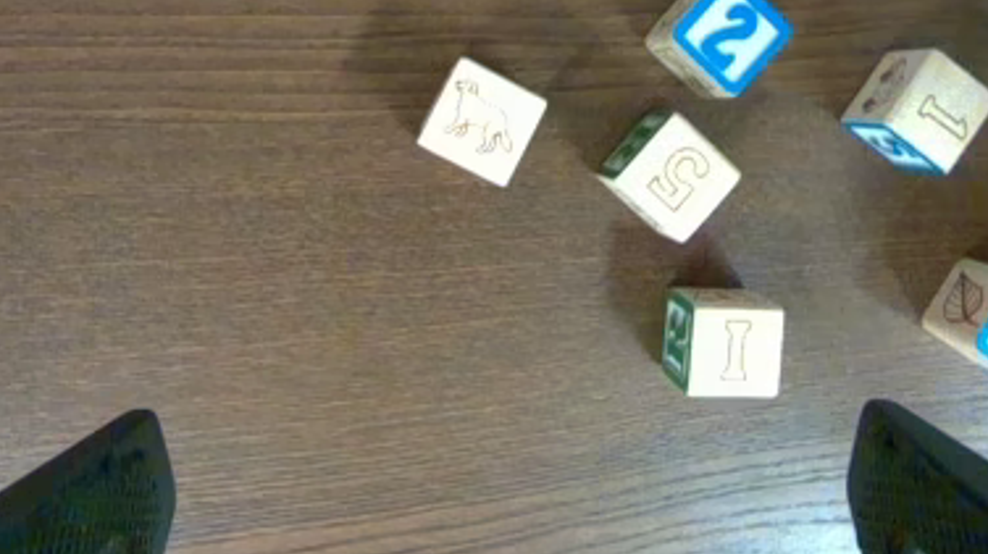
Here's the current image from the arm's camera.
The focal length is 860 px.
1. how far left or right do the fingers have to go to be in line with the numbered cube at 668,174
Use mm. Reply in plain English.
Probably 48 millimeters to the right.
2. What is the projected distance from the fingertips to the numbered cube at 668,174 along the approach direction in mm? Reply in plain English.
Roughly 168 millimeters.
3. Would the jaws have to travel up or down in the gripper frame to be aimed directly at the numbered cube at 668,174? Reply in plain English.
Go down.
